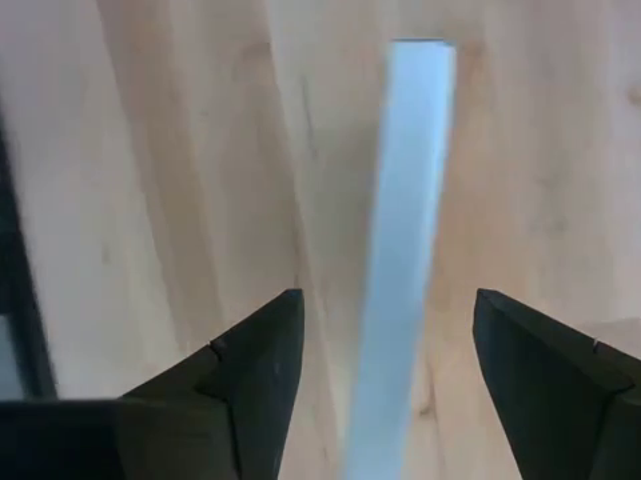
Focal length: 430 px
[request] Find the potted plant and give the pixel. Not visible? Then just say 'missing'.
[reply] missing
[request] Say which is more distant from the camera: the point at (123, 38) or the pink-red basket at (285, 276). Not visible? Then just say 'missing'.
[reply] missing
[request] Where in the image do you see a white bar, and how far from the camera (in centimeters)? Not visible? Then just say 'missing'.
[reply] (401, 227), 10.0cm
